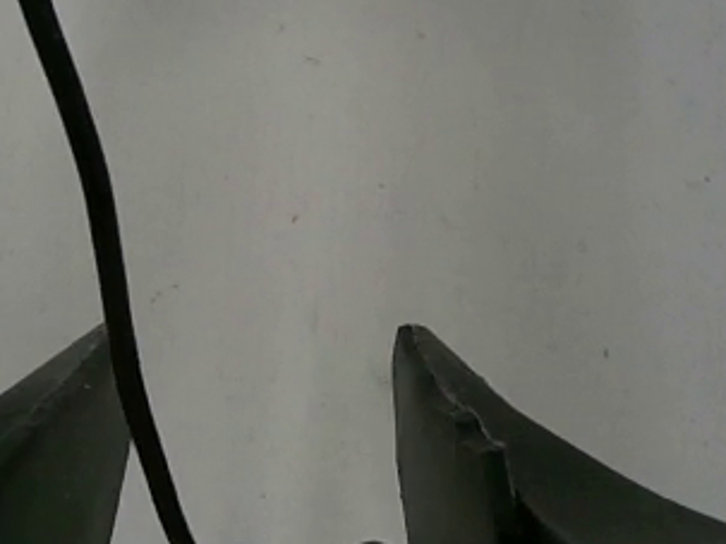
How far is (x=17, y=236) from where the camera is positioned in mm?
315

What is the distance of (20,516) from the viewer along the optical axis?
0.086 meters

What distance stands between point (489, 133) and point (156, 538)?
0.188 m

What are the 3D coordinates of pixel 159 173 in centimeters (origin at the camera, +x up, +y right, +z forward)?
(3.5, -7.3, 33.1)

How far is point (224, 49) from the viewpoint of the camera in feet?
1.162

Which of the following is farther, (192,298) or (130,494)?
(192,298)

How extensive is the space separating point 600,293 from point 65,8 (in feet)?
0.743

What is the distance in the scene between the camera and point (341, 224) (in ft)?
1.094

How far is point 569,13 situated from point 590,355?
0.145 metres

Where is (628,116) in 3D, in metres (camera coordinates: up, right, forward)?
(0.060, 0.102, 0.368)

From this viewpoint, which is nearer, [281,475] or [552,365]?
[281,475]

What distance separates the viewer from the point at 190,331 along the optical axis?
311mm

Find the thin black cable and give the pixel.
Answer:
[51,61]

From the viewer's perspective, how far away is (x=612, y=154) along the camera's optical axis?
36.0 cm

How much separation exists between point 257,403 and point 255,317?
3.0 cm

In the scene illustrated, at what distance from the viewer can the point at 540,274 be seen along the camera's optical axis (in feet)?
1.105

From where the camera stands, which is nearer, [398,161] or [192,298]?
[192,298]

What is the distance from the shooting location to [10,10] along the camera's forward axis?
1.142 feet
